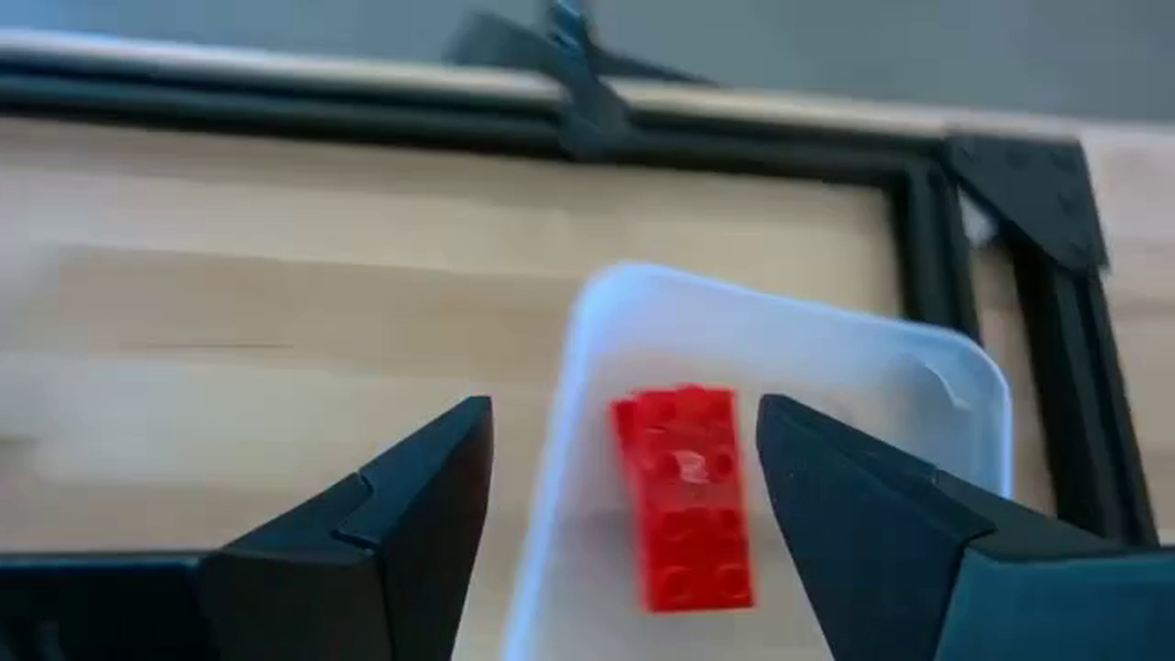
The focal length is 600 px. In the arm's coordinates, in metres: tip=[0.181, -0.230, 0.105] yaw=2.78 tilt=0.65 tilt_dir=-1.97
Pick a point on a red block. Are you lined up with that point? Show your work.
Red block: at (671, 423)
Where the gripper would land if lowered straight down: (605, 469)
Offset right in the picture ≈ 0.018 m
Offset up in the picture ≈ 0.011 m
Picture right, in the arm's axes = (cos(yaw), sin(yaw)) = (cos(2.78), sin(2.78)) = (-0.935, 0.354)
Picture up, in the arm's axes = (-sin(yaw), cos(yaw)) = (-0.354, -0.935)
Move = offset right × picture right + offset up × picture up = 0.018 × (-0.935, 0.354) + 0.011 × (-0.354, -0.935) = (-0.021, -0.004) m
New position = tip + move = (0.181, -0.230) + (-0.021, -0.004) = (0.160, -0.234) m
Length of the move = √((-0.021)² + (-0.004)²) = 0.021 m
Lined up (within 0.02 m)? 0.021 ≥ 0.02, so no
